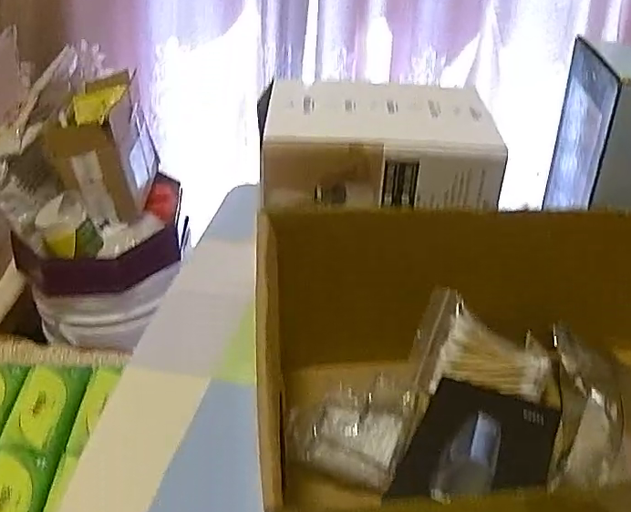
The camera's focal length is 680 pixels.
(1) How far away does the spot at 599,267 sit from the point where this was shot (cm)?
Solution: 43.8 centimetres
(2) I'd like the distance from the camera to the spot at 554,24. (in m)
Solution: 1.314 metres
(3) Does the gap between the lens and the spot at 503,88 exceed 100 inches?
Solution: No
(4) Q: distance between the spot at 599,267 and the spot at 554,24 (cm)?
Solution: 105.2 centimetres
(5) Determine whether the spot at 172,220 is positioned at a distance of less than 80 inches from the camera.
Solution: Yes
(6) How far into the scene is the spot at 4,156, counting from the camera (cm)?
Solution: 94.4 centimetres
